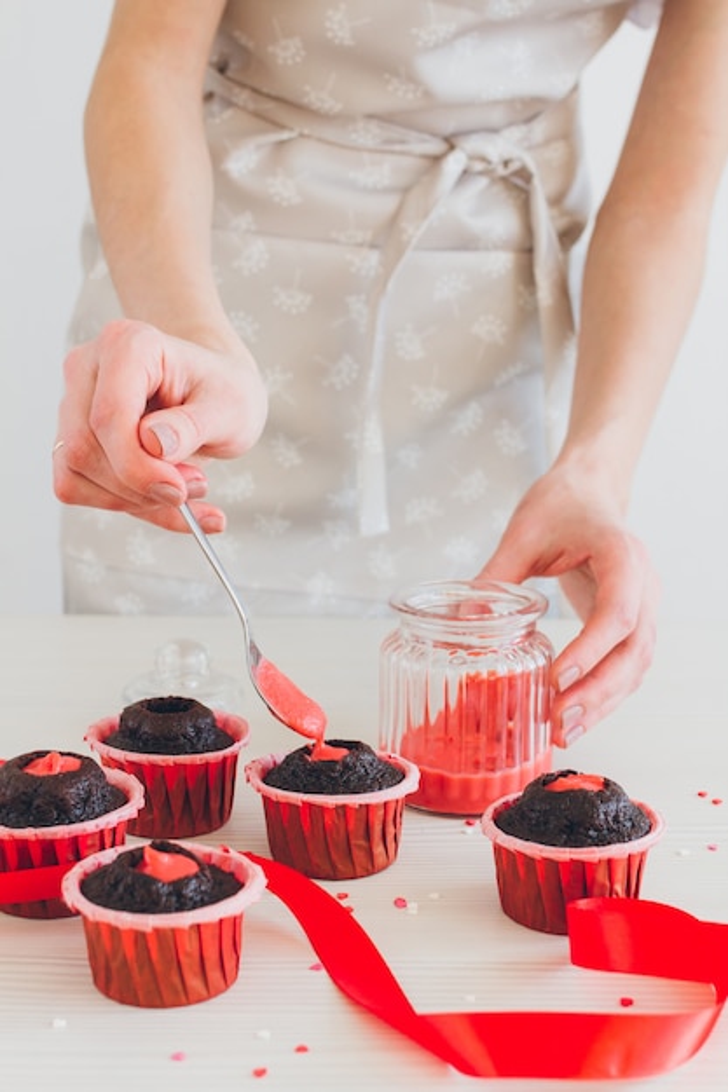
Query: Do you know how wide the glass jar near (467, 691) is in m?
Result: around 0.07 metres
Query: Verify: width of the red cupcake liner near (166, 939) > 0.1 metres? Write 1 for yes and 0 for no.
Result: 0
Query: Depth comparison between the red cupcake liner near (166, 939) and the metal spoon: which is farther?
Result: the metal spoon
Query: What's the distance to the glass jar near (467, 691) from the camera position in m?
Result: around 0.95 metres
